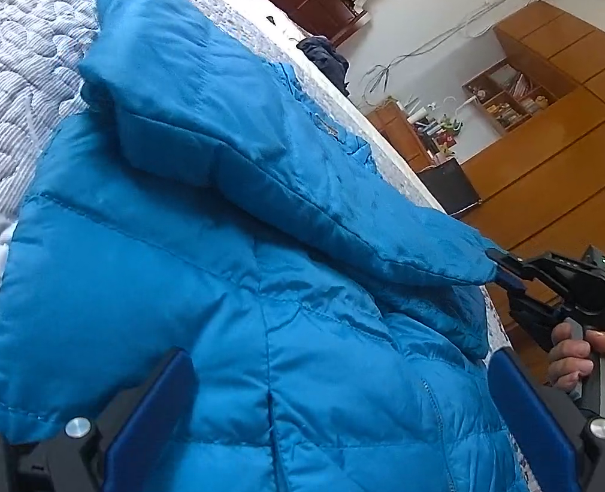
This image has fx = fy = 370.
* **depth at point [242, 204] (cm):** 19.0
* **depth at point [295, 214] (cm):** 19.9
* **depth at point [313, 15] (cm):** 239.9
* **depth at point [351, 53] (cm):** 274.4
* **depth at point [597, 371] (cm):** 22.1
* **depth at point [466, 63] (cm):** 287.3
